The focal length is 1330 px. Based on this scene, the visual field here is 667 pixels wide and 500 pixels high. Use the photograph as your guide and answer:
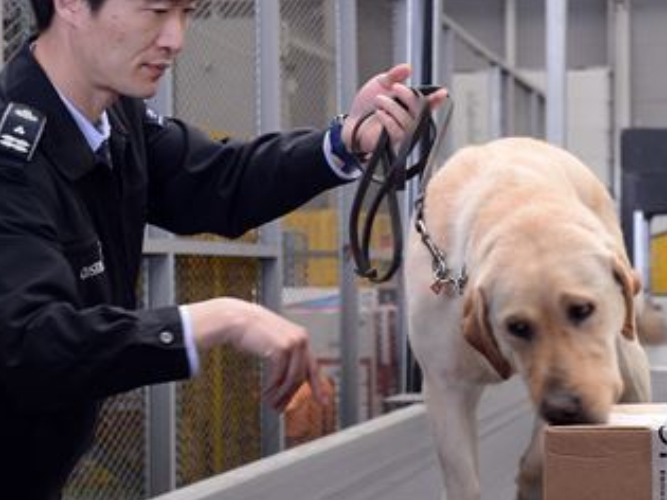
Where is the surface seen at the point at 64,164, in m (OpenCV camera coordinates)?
(-0.41, -0.13, 2.07)

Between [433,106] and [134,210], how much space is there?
55 cm

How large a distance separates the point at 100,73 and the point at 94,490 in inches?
89.2

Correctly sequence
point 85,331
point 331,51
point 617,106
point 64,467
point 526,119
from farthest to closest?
point 617,106 → point 526,119 → point 331,51 → point 64,467 → point 85,331

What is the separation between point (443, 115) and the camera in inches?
129

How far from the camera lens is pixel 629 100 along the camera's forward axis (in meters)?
16.2

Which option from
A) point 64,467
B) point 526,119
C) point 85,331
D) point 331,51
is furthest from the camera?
point 526,119

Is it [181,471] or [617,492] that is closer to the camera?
[617,492]

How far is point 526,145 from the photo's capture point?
269cm

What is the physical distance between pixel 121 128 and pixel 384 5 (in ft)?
16.8

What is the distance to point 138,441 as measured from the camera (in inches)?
171

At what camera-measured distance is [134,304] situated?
8.29 feet

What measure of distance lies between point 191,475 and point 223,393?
1.34ft

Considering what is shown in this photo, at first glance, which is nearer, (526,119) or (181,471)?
(181,471)

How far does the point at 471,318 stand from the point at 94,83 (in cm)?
69

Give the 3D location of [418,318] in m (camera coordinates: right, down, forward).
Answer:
(0.15, 0.12, 2.38)

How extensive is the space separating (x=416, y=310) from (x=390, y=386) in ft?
15.5

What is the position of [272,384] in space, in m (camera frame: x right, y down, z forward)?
(-0.08, 0.17, 1.74)

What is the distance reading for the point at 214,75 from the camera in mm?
5092

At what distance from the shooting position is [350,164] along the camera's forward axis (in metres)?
2.46

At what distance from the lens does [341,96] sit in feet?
20.4

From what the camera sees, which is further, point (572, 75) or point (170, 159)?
point (572, 75)

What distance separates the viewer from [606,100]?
1611 centimetres
